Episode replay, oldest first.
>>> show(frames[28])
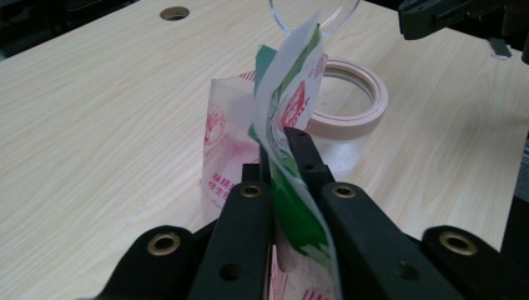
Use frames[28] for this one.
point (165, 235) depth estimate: 6.3 centimeters.
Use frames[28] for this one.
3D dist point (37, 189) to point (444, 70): 50.6 centimeters.
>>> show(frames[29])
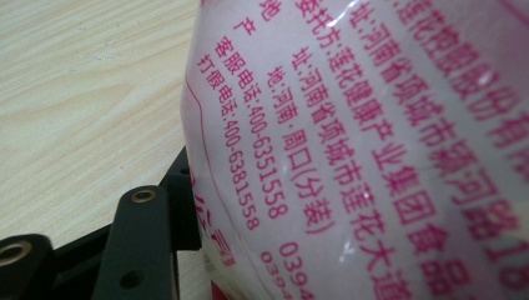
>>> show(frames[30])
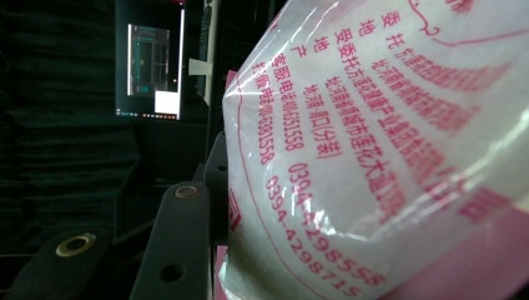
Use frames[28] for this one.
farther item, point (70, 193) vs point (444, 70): Point (444, 70).
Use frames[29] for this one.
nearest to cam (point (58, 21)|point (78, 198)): Point (78, 198).
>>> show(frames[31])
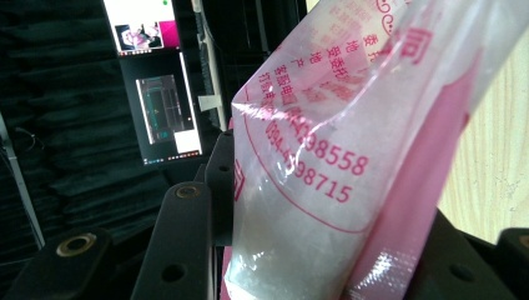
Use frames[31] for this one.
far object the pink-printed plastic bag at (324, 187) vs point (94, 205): Point (94, 205).
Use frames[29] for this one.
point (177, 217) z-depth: 7.8 centimeters.
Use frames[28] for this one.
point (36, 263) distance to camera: 21.7 centimeters.
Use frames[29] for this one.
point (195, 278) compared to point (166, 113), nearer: Point (195, 278).
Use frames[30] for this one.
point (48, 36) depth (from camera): 222.0 centimeters.
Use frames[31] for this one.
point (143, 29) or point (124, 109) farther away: Point (124, 109).
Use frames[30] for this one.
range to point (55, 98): 234.9 centimeters.
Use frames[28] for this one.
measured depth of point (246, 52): 39.2 centimeters.
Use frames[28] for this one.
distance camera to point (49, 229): 23.3 centimeters.
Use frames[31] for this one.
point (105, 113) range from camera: 246.5 centimeters.
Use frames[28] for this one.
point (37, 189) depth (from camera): 25.6 centimeters.
